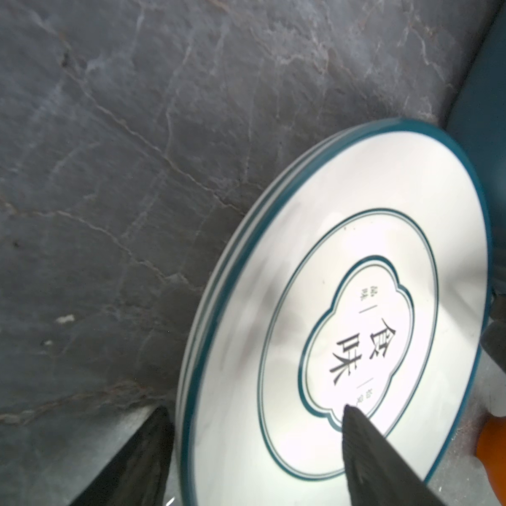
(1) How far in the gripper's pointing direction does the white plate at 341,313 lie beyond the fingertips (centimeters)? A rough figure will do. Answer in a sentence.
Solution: Depth-wise, along the approach, the white plate at 341,313 lies in front of the fingers by 4 cm.
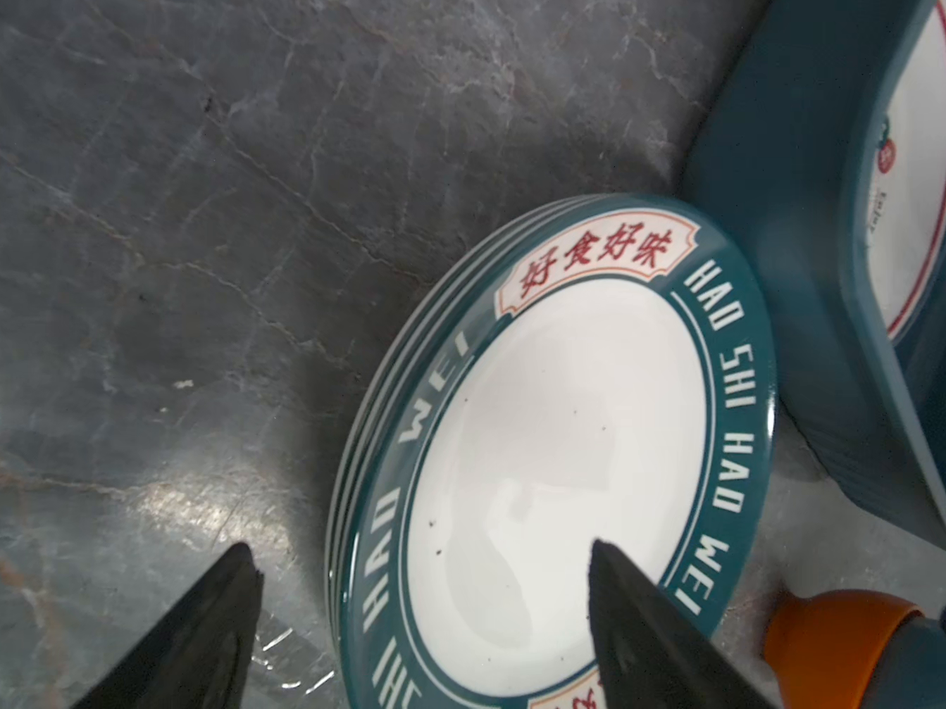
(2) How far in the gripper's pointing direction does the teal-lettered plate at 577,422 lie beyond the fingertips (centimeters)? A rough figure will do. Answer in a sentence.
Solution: Depth-wise, along the approach, the teal-lettered plate at 577,422 lies in front of the fingers by 8 cm.
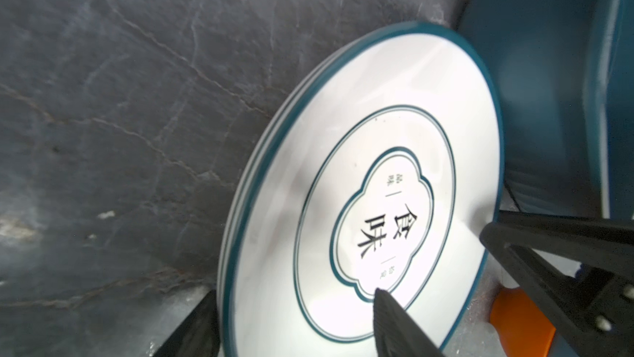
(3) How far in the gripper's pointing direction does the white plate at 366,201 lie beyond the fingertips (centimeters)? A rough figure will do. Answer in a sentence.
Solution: Depth-wise, along the approach, the white plate at 366,201 lies in front of the fingers by 4 cm.
